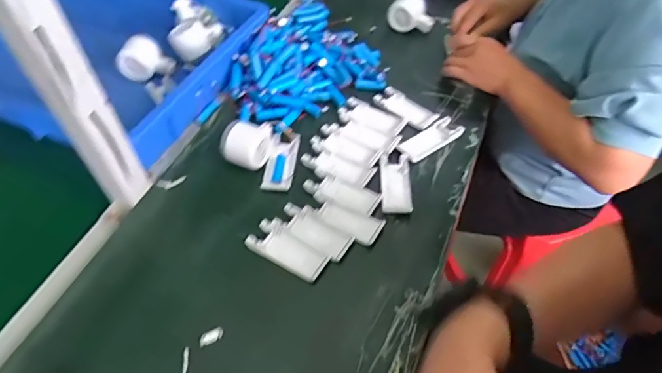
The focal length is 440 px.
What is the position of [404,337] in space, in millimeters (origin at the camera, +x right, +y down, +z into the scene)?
(83, 169, 481)

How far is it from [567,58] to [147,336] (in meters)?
0.678

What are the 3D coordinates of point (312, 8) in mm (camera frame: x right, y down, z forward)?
(-36, -354, 907)

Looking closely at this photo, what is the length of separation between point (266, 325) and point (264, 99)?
0.370 m

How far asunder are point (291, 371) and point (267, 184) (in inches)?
10.00

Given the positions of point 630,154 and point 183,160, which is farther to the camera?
point 183,160

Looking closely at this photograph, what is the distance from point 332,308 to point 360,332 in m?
0.043

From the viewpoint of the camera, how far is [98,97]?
1.610 ft

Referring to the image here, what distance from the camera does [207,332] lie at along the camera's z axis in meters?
0.492

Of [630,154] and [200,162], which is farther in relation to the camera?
[200,162]

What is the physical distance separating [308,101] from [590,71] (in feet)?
1.353

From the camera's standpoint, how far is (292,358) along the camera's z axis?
490mm

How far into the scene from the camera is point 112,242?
1.935ft

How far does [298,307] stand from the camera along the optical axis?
0.521 meters

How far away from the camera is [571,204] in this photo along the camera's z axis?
0.807 m

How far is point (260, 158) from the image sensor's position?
2.047 feet

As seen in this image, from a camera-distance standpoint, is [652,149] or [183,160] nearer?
[652,149]

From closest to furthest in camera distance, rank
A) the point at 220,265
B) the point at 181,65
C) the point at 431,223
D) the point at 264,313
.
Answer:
the point at 264,313 → the point at 220,265 → the point at 431,223 → the point at 181,65

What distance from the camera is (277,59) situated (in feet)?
2.472

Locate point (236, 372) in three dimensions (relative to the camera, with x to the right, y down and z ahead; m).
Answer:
(-0.104, 0.204, 0.473)

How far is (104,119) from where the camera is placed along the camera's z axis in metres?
0.507

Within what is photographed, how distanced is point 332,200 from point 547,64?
0.393 m

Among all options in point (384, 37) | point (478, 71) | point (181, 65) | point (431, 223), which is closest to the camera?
point (431, 223)
